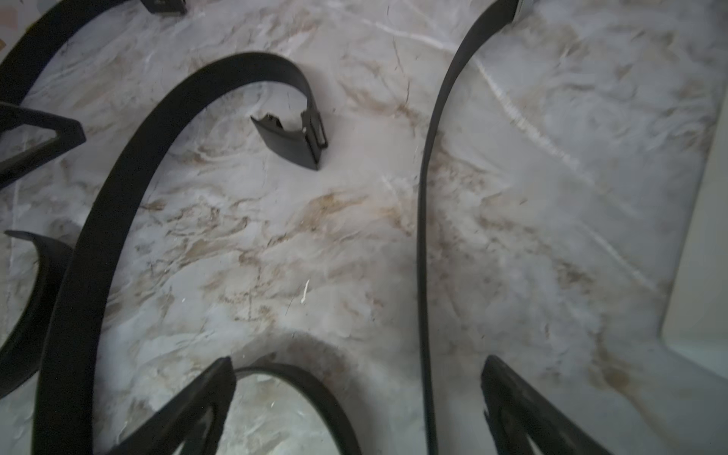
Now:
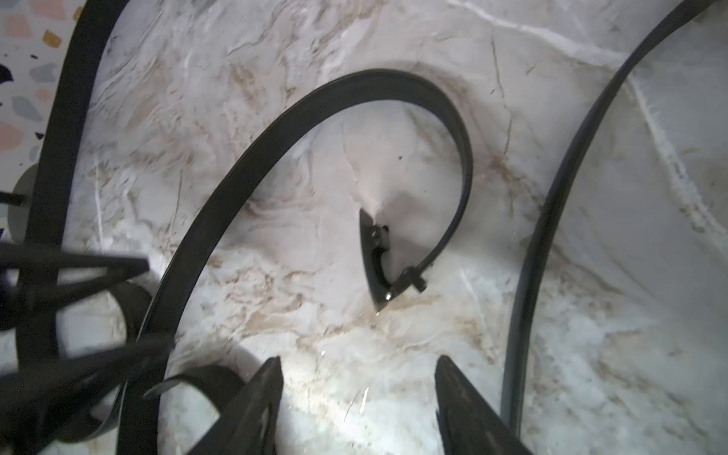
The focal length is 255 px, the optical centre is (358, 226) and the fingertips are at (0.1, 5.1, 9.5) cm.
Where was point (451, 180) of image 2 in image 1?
[372, 120]
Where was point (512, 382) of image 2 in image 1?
[423, 239]
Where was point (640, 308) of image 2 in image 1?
[500, 179]
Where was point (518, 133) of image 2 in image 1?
[413, 90]
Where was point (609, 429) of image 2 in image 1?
[493, 261]
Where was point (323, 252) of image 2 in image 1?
[269, 180]
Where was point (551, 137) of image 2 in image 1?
[434, 90]
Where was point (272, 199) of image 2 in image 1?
[223, 148]
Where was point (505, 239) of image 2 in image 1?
[411, 152]
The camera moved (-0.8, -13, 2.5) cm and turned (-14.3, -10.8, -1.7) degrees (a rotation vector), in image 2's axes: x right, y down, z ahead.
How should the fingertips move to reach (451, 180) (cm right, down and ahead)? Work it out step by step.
Match in image 1: (372, 120)
Lens distortion: small
Corrected for the turn = (372, 120) rotated by (14.3, 10.8, 1.7) degrees = (433, 31)
Disparity in y = 31 − 180 = -149 px
Pixels from centre = 31 − 226 = -195 px
Depth = (focal length × move down − pixels from centre × move ahead) ÷ disparity = (255 × (-13) − (-195) × 2.5) ÷ (-149) = (-3315 − (-487.5)) ÷ (-149) = -2827.5 ÷ (-149) = 19.0 cm
Right of the camera ≈ 7.0 cm
Down from the camera ≈ -3.2 cm
From the fingertips = (right, down, depth) − fingertips = (7.0, -3.2, 19.0) − (0.1, 5.1, 9.5) = (6.9, -8.3, 9.5) cm
Would the fingertips close on that exact spot? no
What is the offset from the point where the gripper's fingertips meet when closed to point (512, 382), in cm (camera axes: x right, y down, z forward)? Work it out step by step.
Match in image 1: (423, 239)
Lens distortion: small
Corrected for the turn = (423, 239) rotated by (14.3, 10.8, 1.7) degrees = (480, 176)
Disparity in y = 176 − 382 = -206 px
Pixels from centre = 176 − 226 = -50 px
Depth = (focal length × move down − pixels from centre × move ahead) ÷ disparity = (255 × (-13) − (-50) × 2.5) ÷ (-206) = (-3315 − (-125)) ÷ (-206) = -3190 ÷ (-206) = 15.5 cm
Right of the camera ≈ 9.4 cm
Down from the camera ≈ 8.9 cm
From the fingertips = (right, down, depth) − fingertips = (9.4, 8.9, 15.5) − (0.1, 5.1, 9.5) = (9.3, 3.8, 6.0) cm
Would the fingertips close on that exact spot? no
